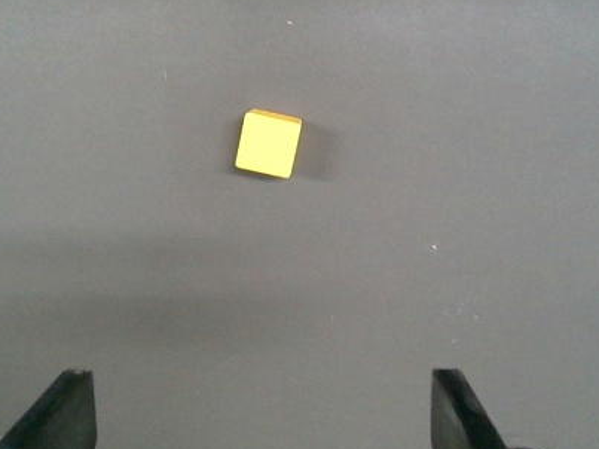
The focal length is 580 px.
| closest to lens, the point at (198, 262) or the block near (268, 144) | block near (268, 144) |
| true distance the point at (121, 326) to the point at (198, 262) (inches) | 4 |
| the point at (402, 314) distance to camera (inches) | 23 |
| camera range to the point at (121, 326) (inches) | 24 |
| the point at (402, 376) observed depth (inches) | 24 |
